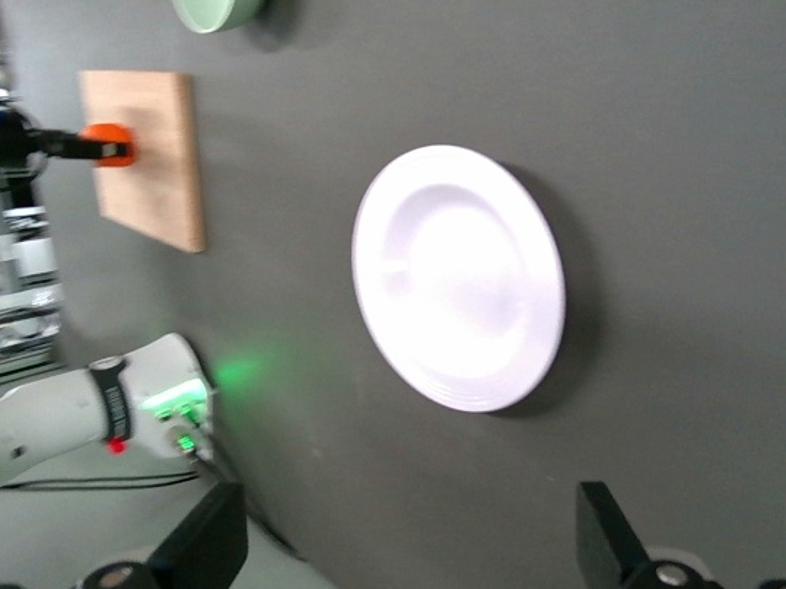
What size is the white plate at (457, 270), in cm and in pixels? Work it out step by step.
Actual span ≈ 21.2 cm
Edges: (416, 151), (501, 407)
Span in the image = √((501 - 416)² + (407 - 151)²) = 270 px
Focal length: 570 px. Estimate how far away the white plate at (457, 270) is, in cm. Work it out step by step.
Distance = focal length · actual span / span in the image = 570 · 21.2 / 270 = 44.8 cm
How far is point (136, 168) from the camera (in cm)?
85.9
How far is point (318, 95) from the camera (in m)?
0.559
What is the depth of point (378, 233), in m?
0.500
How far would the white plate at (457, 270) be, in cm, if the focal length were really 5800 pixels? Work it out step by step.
Distance = focal length · actual span / span in the image = 5800 · 21.2 / 270 = 455.4 cm
